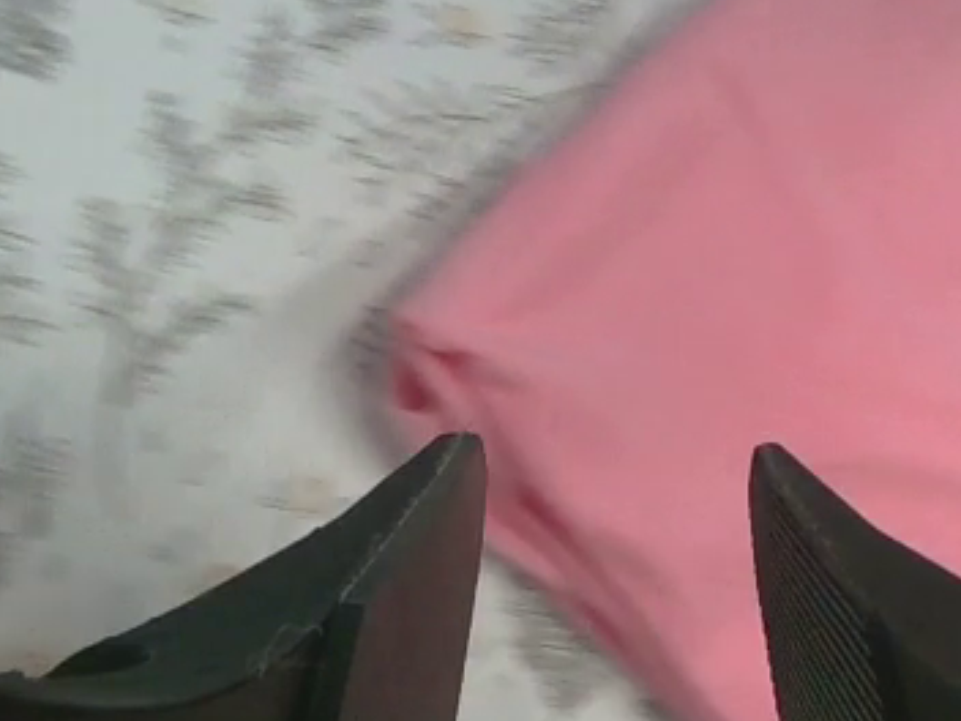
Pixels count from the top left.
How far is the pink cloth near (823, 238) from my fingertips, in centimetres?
Approximately 15.9 centimetres
